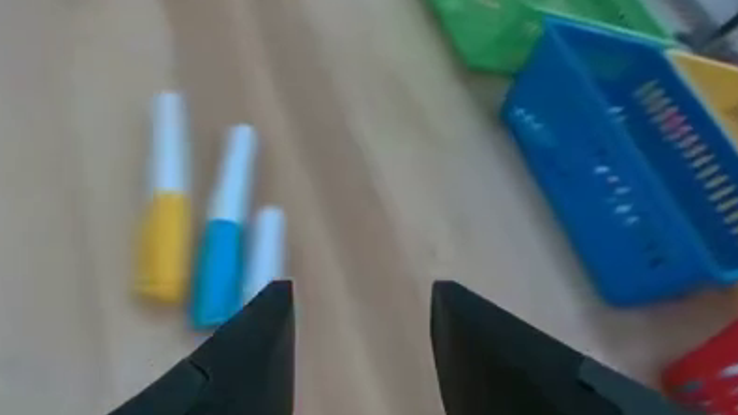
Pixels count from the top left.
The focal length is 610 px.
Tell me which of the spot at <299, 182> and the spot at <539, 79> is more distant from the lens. The spot at <539, 79>.
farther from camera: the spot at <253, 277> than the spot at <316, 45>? No.
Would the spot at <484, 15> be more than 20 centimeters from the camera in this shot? Yes.
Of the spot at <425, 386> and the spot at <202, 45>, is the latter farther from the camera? Yes.
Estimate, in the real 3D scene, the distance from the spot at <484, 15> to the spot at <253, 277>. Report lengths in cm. About 22.4 centimeters.
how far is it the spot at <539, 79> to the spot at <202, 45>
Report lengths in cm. About 17.5 centimeters.
